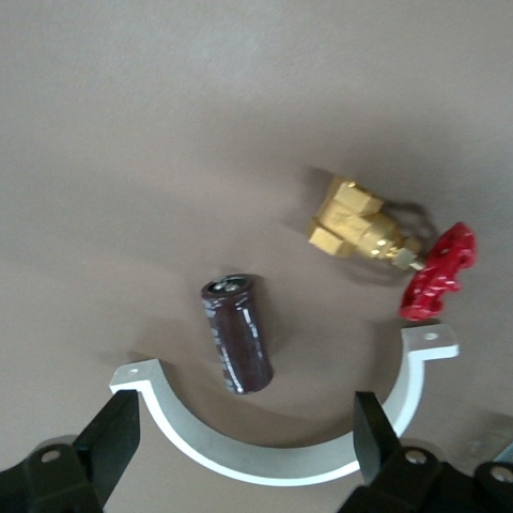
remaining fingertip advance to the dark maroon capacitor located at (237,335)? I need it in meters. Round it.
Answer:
0.06 m in the pointing direction.
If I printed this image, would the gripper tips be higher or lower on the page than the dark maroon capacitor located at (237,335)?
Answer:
The gripper tips are lower in the image.
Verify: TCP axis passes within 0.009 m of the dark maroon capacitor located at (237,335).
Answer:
No.
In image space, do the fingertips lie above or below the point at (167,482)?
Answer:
In the shot, the fingertips are above the point at (167,482).
